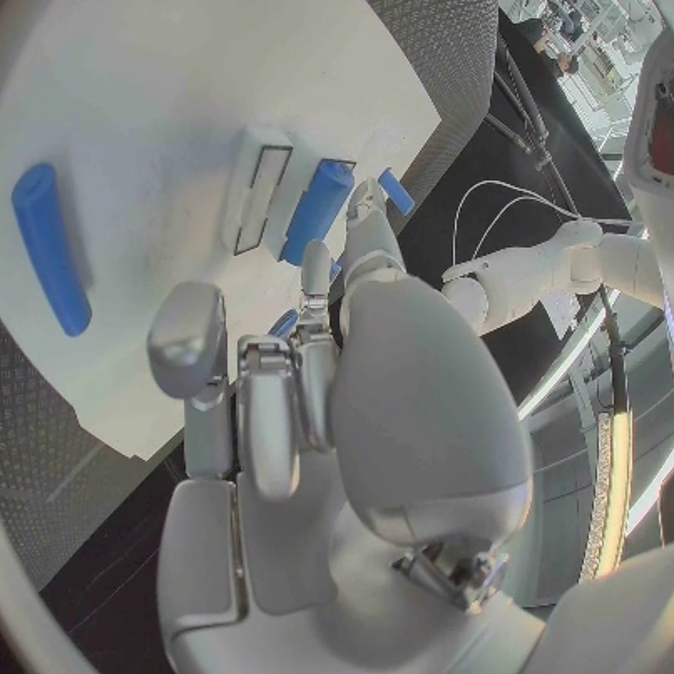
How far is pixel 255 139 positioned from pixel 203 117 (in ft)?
0.07

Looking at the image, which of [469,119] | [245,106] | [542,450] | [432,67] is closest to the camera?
[245,106]

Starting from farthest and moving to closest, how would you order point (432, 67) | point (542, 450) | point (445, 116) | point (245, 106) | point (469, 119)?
1. point (542, 450)
2. point (469, 119)
3. point (445, 116)
4. point (432, 67)
5. point (245, 106)

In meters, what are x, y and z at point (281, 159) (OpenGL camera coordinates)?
(-0.026, 0.063, -0.087)

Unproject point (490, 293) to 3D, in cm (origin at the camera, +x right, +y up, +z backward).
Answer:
(25.5, 5.4, -31.6)

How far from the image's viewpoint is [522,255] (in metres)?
0.31

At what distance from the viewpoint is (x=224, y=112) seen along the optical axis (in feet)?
0.20

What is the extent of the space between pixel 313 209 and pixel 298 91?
0.168 feet

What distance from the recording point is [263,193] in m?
0.10

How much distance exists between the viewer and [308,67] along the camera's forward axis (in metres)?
0.07

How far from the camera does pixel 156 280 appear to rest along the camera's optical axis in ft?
0.30

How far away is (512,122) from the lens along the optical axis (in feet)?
1.35

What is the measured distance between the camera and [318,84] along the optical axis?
80 mm

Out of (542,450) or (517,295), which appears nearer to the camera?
(517,295)

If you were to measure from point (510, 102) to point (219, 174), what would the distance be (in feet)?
2.70

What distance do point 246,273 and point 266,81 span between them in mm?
111

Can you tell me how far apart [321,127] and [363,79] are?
35mm

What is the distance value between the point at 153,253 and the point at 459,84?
31.7 cm

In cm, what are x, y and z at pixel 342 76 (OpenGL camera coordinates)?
(0.0, 10.6, -8.4)

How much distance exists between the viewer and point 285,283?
9.24 inches

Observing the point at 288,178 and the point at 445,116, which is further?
the point at 445,116

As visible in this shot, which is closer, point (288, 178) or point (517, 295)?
point (288, 178)

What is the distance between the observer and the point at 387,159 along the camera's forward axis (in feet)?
0.64
